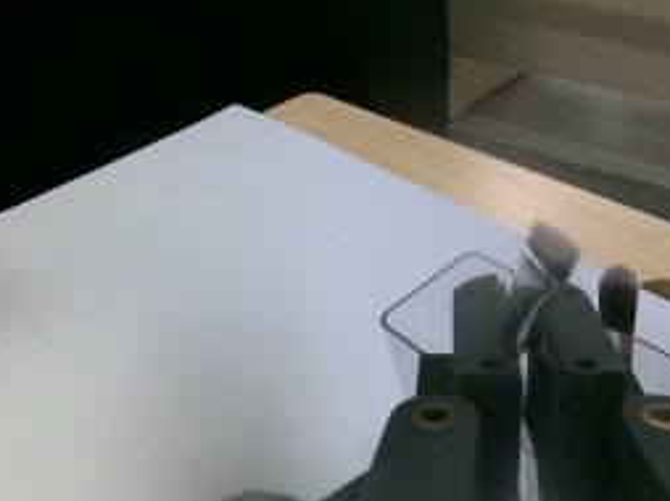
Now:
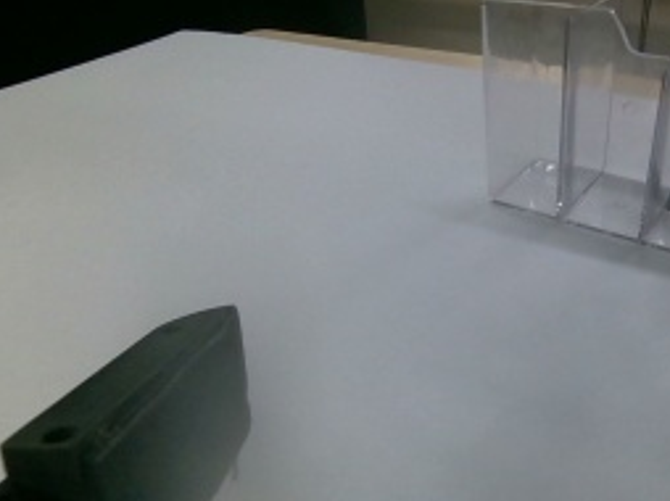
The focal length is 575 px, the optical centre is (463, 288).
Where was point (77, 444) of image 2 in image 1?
on the gripper
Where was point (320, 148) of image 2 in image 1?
[296, 326]
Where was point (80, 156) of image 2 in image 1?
[101, 301]
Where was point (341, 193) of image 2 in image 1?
[294, 402]
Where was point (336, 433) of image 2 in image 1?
out of view
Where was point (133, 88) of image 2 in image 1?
[168, 198]
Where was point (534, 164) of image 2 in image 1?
hidden
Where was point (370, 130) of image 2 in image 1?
[348, 303]
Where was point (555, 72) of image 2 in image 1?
hidden
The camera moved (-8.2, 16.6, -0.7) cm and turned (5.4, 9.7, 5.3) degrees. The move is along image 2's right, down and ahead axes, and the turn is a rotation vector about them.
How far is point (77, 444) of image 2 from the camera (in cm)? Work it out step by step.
In image 1: it moves with the camera, so can't triangulate
Depth by eye ≈ 5.6 cm
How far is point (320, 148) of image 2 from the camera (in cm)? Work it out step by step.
In image 1: (296, 326)
Lens distortion: small
With the camera's turn undone = (296, 326) rotated by (-5.4, -9.7, -5.3) degrees = (188, 407)
Disparity in y = 407 - 148 = 259 px
Pixels from centre = 407 - 288 = 119 px
Depth = (focal length × move down - pixels from centre × move ahead) / disparity = (575 × 16.6 - 119 × (-0.7)) / 259 = (9545 - (-83.3)) / 259 = 9628.3 / 259 = 37.2 cm
